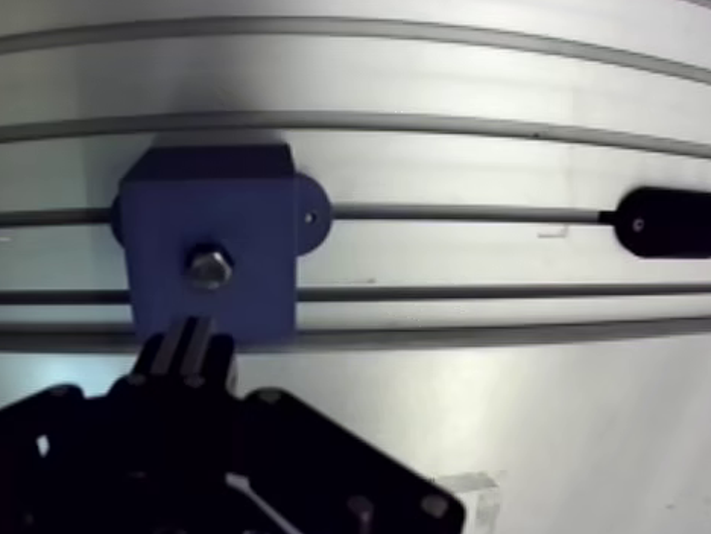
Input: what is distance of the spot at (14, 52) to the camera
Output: Looks like 25.5 centimeters.
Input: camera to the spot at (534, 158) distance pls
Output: It's about 32.1 centimeters away.
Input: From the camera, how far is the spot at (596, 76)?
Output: Roughly 30.7 centimeters.
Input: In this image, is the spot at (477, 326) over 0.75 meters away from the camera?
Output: no
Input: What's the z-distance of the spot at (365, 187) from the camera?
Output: Depth: 31.4 centimeters.
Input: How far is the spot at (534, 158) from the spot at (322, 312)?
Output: About 15.3 centimeters.
